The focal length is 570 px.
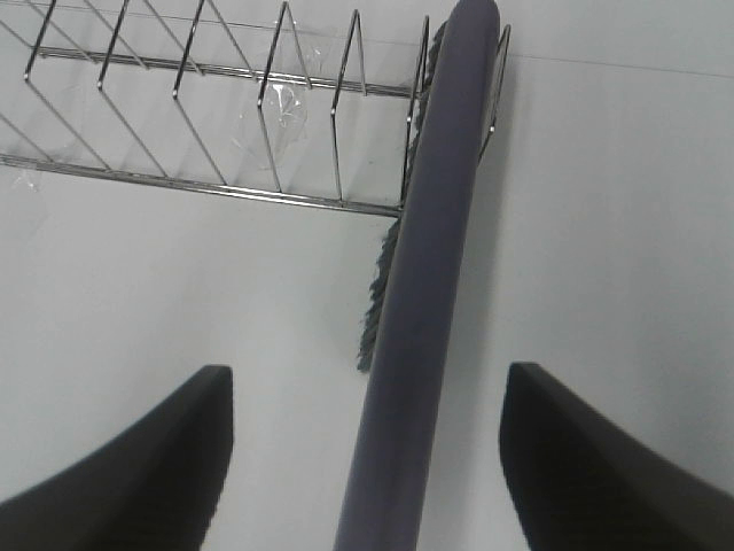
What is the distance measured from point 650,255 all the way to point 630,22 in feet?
0.543

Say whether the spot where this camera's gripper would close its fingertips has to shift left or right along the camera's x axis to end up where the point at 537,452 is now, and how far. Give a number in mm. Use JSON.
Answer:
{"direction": "right", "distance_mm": 30}

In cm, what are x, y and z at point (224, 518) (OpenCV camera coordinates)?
(-8.1, 14.8, 32.7)

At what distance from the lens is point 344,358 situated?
1.145 ft

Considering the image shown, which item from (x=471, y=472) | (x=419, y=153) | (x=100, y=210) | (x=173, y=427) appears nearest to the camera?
(x=173, y=427)

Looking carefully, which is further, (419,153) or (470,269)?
(470,269)

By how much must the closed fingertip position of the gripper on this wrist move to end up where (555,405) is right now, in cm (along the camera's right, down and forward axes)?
(3.2, -0.6, -2.2)

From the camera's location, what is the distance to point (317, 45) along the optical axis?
0.405m

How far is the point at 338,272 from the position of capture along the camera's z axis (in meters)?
0.363

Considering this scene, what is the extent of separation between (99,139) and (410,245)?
0.828 ft

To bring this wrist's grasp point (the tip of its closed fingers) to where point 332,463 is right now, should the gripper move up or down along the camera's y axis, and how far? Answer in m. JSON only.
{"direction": "down", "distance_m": 0.089}

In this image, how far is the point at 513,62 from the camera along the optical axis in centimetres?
39.5

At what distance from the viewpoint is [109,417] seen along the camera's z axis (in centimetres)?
34.3

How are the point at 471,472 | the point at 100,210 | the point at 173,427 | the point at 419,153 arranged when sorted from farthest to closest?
1. the point at 100,210
2. the point at 471,472
3. the point at 419,153
4. the point at 173,427

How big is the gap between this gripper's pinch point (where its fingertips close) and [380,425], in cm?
11.3

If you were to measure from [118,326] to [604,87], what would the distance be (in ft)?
1.154

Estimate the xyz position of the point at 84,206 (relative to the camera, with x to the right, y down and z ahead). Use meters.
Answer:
(-0.186, -0.033, 0.380)

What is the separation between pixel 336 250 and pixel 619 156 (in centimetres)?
19.5

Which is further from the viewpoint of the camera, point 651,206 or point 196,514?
point 651,206

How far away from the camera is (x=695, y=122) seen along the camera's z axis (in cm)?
38.1

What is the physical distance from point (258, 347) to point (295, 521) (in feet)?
0.331

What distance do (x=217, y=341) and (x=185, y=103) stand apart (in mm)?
167

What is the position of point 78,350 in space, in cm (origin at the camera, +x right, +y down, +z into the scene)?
(-17.6, 5.8, 35.4)

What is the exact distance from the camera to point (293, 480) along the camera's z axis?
0.332 meters

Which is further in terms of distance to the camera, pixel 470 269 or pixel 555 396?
pixel 470 269

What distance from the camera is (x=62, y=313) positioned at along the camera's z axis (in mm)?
360

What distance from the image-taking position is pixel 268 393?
1.131ft
